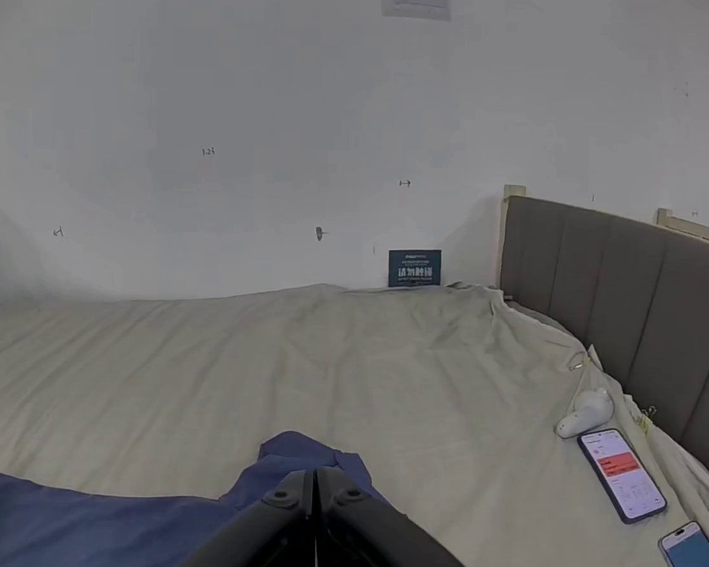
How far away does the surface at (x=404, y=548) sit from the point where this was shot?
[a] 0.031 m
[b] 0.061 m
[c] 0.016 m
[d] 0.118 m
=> b
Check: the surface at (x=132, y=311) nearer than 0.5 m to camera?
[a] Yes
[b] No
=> b
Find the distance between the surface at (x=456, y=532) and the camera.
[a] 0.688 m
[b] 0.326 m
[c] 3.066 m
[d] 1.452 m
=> b
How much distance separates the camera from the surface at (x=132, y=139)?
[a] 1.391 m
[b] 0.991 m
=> b
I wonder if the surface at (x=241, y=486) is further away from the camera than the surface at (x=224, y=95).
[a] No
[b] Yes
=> a
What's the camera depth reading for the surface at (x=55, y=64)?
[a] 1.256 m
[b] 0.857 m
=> b
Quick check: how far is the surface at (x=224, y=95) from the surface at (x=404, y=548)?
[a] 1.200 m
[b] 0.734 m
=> a
